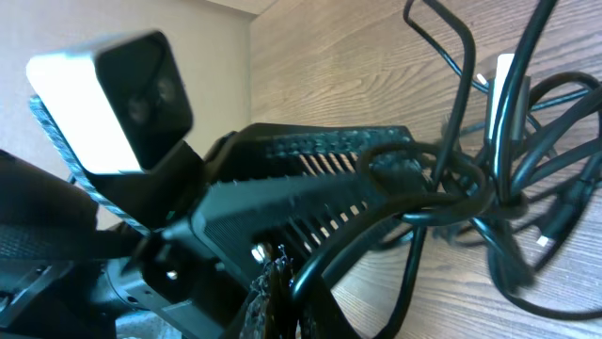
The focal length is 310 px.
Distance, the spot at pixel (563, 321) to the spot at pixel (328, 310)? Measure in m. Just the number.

0.390

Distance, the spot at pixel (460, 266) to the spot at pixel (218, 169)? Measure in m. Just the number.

0.393

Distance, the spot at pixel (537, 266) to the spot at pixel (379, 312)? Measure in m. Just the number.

0.273

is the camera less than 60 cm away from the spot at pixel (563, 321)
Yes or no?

yes

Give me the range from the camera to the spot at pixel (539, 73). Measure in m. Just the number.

0.322

